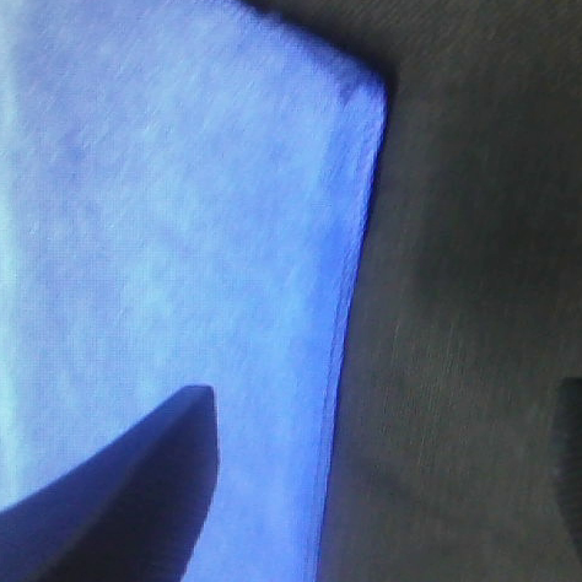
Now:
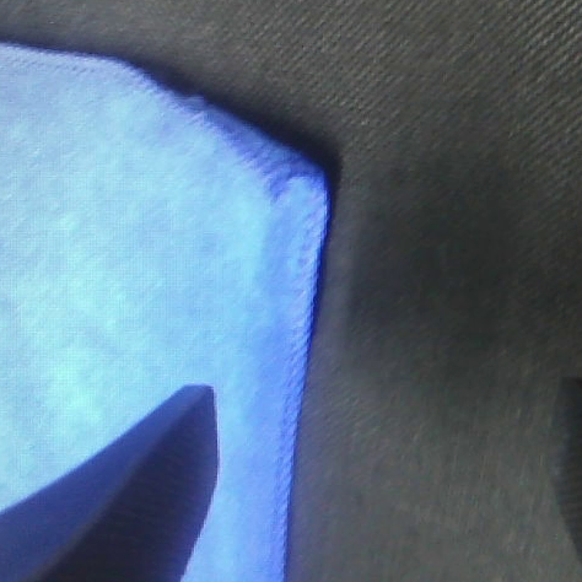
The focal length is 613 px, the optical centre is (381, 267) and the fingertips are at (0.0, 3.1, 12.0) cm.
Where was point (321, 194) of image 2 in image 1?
[380, 104]
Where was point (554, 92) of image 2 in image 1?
out of view
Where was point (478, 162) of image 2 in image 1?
[519, 76]
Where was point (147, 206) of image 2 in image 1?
[222, 117]
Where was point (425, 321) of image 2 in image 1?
[468, 221]
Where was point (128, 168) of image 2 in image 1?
[206, 82]
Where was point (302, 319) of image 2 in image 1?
[358, 219]
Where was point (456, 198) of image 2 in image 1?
[498, 109]
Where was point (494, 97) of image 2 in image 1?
[537, 16]
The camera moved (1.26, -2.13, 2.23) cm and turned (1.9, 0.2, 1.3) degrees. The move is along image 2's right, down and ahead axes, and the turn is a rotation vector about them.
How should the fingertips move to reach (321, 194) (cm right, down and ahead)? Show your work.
Same point in image 1: (380, 104)
Lens distortion: small
Corrected for the turn = (380, 104) rotated by (-1.9, -0.2, -1.3) degrees = (374, 126)
Disparity in y = 126 - 194 = -68 px
Pixels from centre = 126 - 267 = -141 px
Depth = (focal length * move down - pixels from centre * move ahead) / disparity = (613 * (-2.13) - (-141) * 2.23) / (-68) = (-1305.69 - (-314.43)) / (-68) = -991.26 / (-68) = 14.6 cm
Right of the camera = (x - centre x) * depth / focal length = (321 - 381) * 14.6 / 613 = -1.4 cm
Down from the camera = (y - centre y) * depth / focal length = (194 - 267) * 14.6 / 613 = -1.7 cm
From the fingertips = (right, down, depth) - fingertips = (-1.4, -1.7, 14.6) - (0.0, 3.1, 12.0) = (-1.4, -4.8, 2.6) cm
Would the fingertips close on that exact spot? no
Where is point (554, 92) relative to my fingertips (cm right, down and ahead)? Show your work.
Same point in image 1: out of view, so can't triangulate
Depth ~ 13.1 cm
Right of the camera = (x - centre x) * depth / focal length = (554 - 381) * 13.1 / 613 = 3.7 cm
Down from the camera = (y - centre y) * depth / focal length = (92 - 267) * 13.1 / 613 = -3.7 cm
From the fingertips = (right, down, depth) - fingertips = (3.7, -3.7, 13.1) - (0.0, 3.1, 12.0) = (3.7, -6.8, 1.1) cm
Would the fingertips close on that exact spot? no
